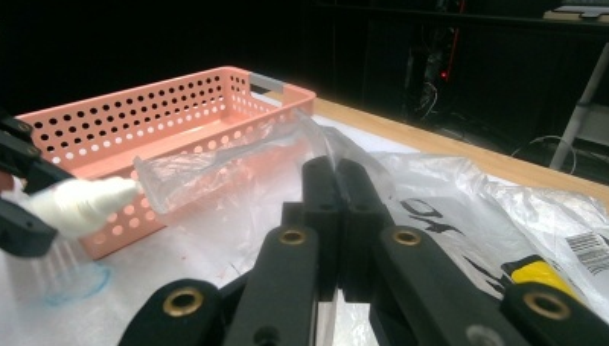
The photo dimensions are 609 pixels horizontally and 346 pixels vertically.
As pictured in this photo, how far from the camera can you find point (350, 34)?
1469mm

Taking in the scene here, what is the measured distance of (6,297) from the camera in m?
0.264

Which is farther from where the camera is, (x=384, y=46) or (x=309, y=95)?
(x=384, y=46)

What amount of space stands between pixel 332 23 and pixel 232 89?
41.54 inches

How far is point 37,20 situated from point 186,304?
3.463 ft

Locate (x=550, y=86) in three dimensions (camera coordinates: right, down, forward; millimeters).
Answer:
(1057, -373, 1416)

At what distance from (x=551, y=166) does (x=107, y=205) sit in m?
1.737

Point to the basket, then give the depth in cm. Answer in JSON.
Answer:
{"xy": [157, 122], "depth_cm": 48.0}

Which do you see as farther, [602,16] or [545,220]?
[602,16]

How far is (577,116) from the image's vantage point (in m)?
1.319

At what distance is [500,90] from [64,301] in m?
1.878

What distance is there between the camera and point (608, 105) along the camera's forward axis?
127.4 centimetres

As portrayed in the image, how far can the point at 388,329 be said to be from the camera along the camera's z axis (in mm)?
72

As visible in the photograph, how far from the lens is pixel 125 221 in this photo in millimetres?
294

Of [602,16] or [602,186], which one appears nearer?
[602,186]

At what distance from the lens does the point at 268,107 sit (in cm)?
46.9

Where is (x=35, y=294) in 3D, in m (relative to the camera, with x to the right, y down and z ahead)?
(-0.217, 0.099, 0.265)

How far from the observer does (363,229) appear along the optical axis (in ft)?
0.261

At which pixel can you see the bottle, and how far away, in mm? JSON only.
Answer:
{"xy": [76, 203], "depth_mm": 165}

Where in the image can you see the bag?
(233, 165)
